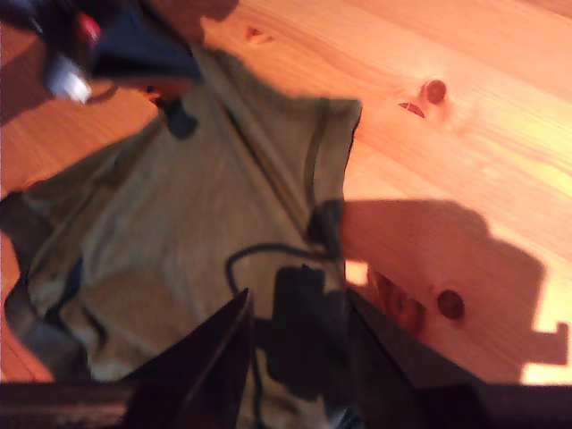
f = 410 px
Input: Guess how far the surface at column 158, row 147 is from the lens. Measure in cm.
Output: 30.5cm
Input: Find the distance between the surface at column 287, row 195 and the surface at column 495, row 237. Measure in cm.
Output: 12.4cm
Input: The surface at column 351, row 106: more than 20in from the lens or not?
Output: No
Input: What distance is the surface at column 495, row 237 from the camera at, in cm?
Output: 22.4cm
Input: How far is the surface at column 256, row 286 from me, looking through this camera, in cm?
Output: 25.0cm
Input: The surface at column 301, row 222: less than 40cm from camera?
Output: Yes
